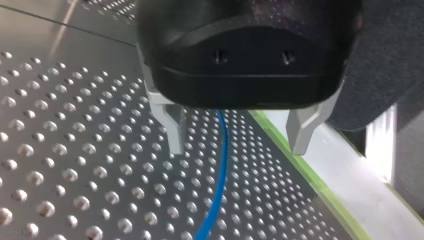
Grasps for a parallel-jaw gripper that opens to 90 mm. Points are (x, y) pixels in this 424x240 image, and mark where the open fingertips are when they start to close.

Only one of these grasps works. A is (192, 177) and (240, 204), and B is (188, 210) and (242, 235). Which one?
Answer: A

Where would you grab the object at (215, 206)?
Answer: [[202, 174], [234, 193]]

